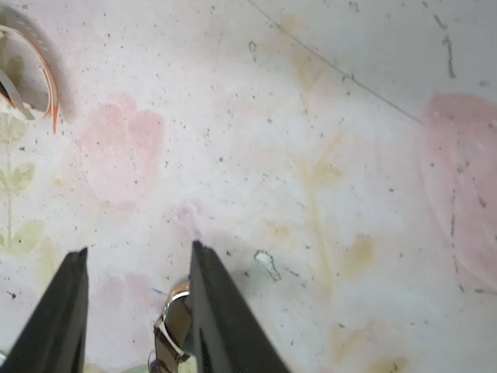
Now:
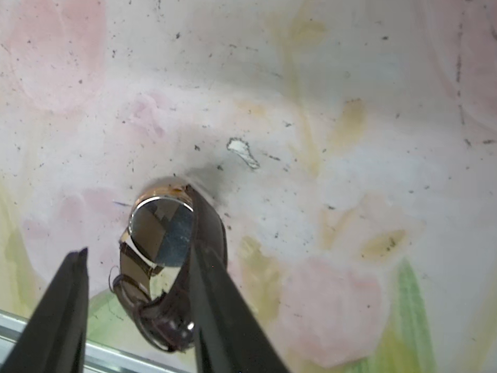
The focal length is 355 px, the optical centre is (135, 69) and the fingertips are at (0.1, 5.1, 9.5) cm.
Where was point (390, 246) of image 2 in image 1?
[393, 370]
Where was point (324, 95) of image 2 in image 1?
[339, 227]
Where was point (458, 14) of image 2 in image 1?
[451, 181]
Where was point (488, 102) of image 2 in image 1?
[478, 257]
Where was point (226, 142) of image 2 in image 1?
[253, 253]
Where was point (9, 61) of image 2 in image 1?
[79, 156]
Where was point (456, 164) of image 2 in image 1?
[452, 306]
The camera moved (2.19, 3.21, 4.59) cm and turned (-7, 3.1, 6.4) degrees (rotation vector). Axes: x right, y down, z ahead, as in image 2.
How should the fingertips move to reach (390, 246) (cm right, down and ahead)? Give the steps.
Same point in image 1: (393, 370)
Lens distortion: small, but non-square pixels can throw off triangulation
Depth ≈ 16.4 cm
Right of the camera ≈ 11.8 cm
Down from the camera ≈ 7.7 cm
Offset = (right, down, depth) − fingertips = (11.8, 7.7, 16.4) − (0.1, 5.1, 9.5) = (11.7, 2.6, 6.9) cm
Is that point where the fingertips would close? no
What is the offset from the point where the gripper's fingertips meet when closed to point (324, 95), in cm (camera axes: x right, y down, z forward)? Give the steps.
Same point in image 1: (339, 227)
Lens distortion: small, but non-square pixels can throw off triangulation
Depth ≈ 15.5 cm
Right of the camera = (x − centre x) × depth / focal length = (324 − 135) × 15.5 / 355 = 8.3 cm
Down from the camera = (y − centre y) × depth / focal length = (95 − 69) × 15.5 / 355 = 1.1 cm
Offset = (right, down, depth) − fingertips = (8.3, 1.1, 15.5) − (0.1, 5.1, 9.5) = (8.2, -4.0, 6.0) cm
Is that point where the fingertips would close? no
